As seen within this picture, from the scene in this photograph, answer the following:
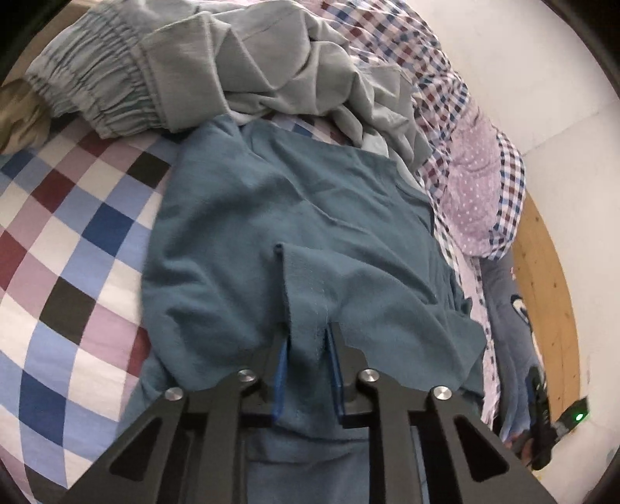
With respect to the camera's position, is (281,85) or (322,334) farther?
(281,85)

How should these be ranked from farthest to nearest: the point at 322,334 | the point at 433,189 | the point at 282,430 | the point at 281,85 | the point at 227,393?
1. the point at 433,189
2. the point at 281,85
3. the point at 322,334
4. the point at 282,430
5. the point at 227,393

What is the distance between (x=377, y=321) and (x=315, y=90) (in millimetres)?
249

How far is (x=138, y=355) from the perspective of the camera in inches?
3.26

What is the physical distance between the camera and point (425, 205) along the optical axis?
28.6cm

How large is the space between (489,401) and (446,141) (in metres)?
0.74

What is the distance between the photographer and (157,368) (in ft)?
0.27

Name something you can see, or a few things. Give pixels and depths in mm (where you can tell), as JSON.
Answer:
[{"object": "blue long-sleeved shirt", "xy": [291, 202], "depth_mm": 170}, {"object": "checked bed sheet", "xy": [78, 217]}, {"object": "blue fabric", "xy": [306, 287], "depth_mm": 121}]

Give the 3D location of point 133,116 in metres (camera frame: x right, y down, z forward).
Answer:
(-0.102, -0.091, 0.091)

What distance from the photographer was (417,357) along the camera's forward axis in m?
0.15

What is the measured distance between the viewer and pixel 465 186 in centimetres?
57.1

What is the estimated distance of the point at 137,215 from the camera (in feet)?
0.35

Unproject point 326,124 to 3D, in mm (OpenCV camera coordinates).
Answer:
(28, -188, 268)

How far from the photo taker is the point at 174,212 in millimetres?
106

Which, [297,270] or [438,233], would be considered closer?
[297,270]

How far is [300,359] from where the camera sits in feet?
0.35

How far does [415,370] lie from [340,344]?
0.08 metres

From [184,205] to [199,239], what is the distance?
0.063 ft
